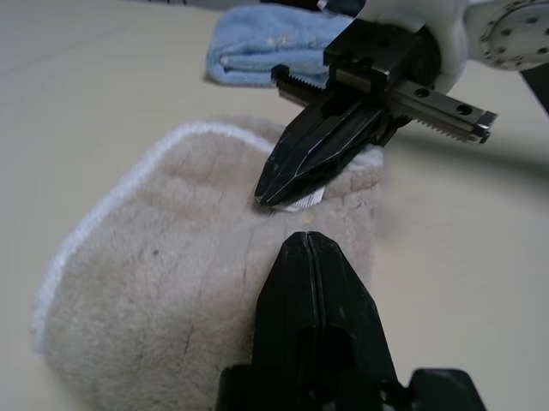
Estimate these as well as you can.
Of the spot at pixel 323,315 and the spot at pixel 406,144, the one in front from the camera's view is the spot at pixel 323,315.
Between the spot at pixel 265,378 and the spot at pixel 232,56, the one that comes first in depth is the spot at pixel 265,378.
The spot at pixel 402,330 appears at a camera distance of 0.17 meters.
